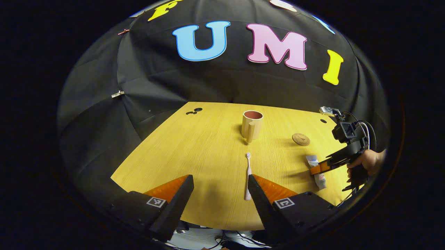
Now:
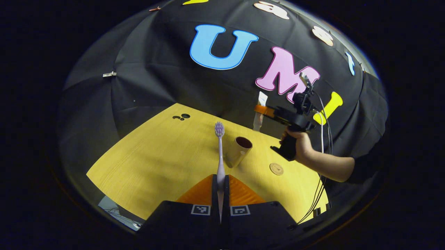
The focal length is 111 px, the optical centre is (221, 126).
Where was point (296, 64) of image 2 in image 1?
[277, 32]
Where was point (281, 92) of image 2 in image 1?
[277, 61]
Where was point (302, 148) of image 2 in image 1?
moved
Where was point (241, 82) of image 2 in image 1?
[236, 64]
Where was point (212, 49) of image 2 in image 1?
[196, 45]
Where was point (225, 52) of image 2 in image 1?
[209, 43]
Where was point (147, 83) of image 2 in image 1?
[154, 91]
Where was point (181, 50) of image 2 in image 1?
[171, 54]
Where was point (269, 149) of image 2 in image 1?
[288, 120]
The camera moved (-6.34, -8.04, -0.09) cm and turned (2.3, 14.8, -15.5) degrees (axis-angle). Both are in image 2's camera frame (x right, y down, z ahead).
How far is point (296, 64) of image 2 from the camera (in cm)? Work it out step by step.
Same point in image 1: (277, 32)
Lens distortion: too large to triangulate
Estimated depth ≈ 40.8 cm
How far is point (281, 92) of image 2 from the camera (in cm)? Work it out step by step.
Same point in image 1: (277, 61)
Lens distortion: too large to triangulate
Estimated depth ≈ 53.2 cm
